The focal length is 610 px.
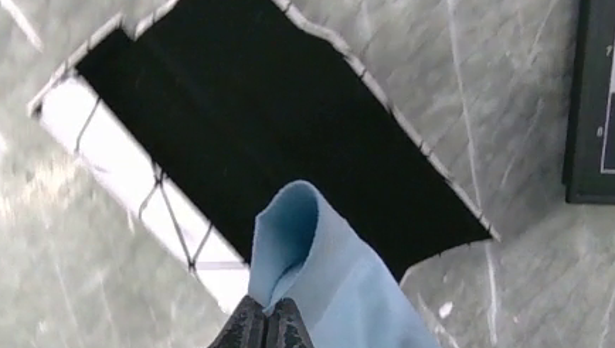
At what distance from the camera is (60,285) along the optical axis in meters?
0.256

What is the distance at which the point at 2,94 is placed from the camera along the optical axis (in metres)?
0.248

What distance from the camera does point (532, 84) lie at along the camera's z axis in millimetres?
294

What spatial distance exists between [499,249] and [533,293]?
0.100ft

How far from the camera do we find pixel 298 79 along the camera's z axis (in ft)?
0.881

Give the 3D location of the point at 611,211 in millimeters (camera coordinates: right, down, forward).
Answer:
(152, 19, 307)

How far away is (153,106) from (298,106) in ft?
0.201

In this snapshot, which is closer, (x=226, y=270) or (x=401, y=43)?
(x=226, y=270)

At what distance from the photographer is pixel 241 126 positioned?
26.4cm

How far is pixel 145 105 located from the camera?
25.5cm

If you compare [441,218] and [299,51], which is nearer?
[299,51]

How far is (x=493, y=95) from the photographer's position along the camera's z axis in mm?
291

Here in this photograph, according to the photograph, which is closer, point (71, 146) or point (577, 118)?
point (71, 146)

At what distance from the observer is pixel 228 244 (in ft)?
0.788

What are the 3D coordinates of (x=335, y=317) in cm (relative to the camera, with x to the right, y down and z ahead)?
(0.8, 4.0, 16.7)

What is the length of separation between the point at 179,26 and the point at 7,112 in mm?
78

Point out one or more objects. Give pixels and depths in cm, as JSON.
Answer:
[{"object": "open case", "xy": [278, 106], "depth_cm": 26.8}, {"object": "pale blue cloth", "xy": [336, 297], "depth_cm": 16.5}]

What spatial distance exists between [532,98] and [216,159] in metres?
0.151
